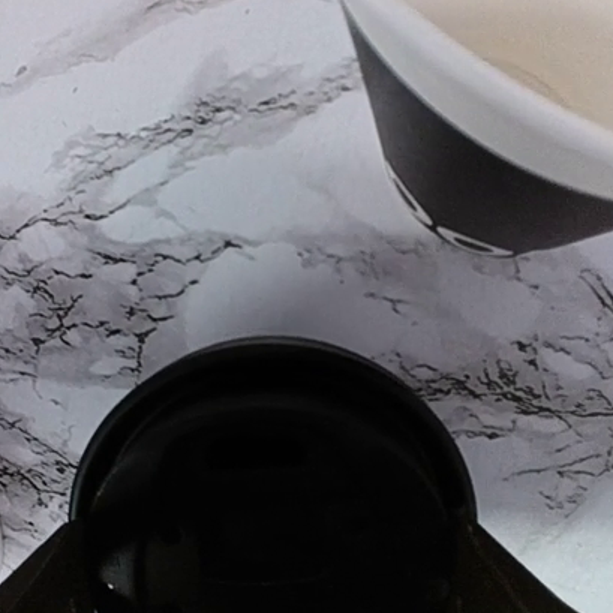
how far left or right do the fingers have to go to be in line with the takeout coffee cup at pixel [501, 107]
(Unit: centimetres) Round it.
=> Right by 2 centimetres
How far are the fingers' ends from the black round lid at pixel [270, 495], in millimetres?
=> About 17 millimetres
